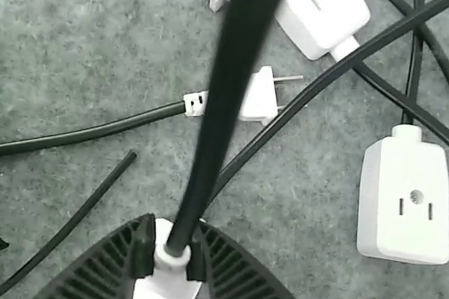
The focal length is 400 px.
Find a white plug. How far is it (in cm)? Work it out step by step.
Pixel: (403, 226)
Endpoints: (403, 125), (403, 262)
Apparent size = 262 - 125 = 137 px
Actual size ≈ 5.7 cm
Depth = focal length × actual size / apparent size = 400 × 5.7 / 137 = 16.6 cm
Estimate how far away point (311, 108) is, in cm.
18.2
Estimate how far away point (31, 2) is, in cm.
17.9
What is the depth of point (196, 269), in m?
0.115
